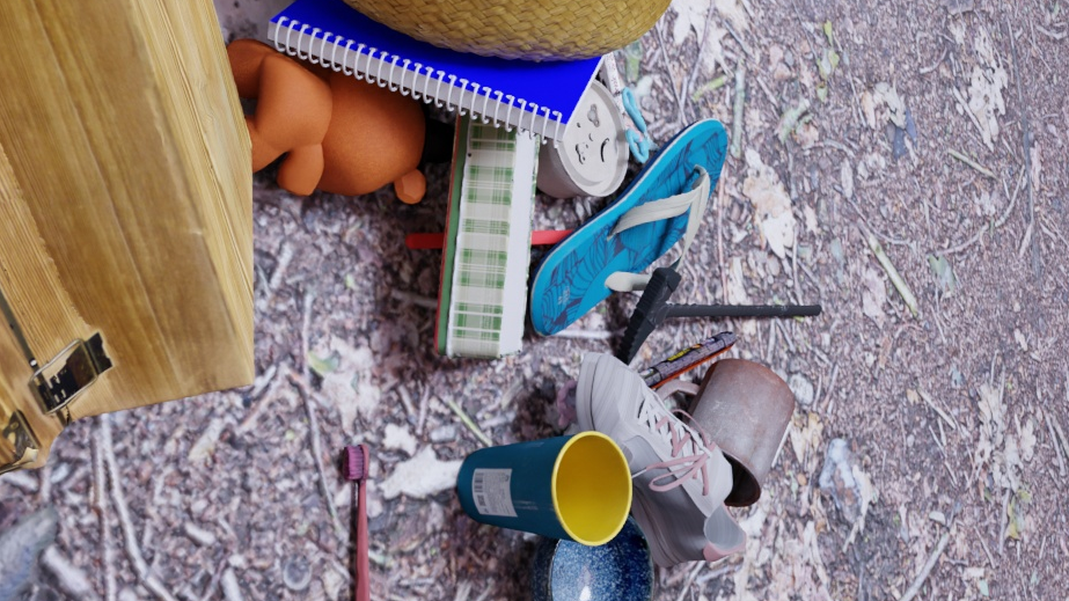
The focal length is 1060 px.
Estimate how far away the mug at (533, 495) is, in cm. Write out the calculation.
Edge pixels: (460, 465), (632, 501)
Physical size across the view ≈ 13.0 cm
Apparent size = √((632 - 460)² + (501 - 465)²) = 176 px
Depth = focal length · physical size / apparent size = 1060 · 13.0 / 176 = 78.3 cm
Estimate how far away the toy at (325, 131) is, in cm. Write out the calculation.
Edge pixels: (231, 72), (449, 154)
Physical size across the view ≈ 16.4 cm
Apparent size = √((449 - 231)² + (154 - 72)²) = 233 px
Depth = focal length · physical size / apparent size = 1060 · 16.4 / 233 = 74.6 cm
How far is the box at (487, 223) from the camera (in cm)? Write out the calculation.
Edge pixels: (498, 127), (477, 358)
Physical size across the view ≈ 17.5 cm
Apparent size = √((498 - 477)² + (358 - 127)²) = 232 px
Depth = focal length · physical size / apparent size = 1060 · 17.5 / 232 = 80.0 cm
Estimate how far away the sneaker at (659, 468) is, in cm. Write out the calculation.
Edge pixels: (600, 353), (719, 560)
Physical size across the view ≈ 19.5 cm
Apparent size = √((719 - 600)² + (560 - 353)²) = 239 px
Depth = focal length · physical size / apparent size = 1060 · 19.5 / 239 = 86.5 cm
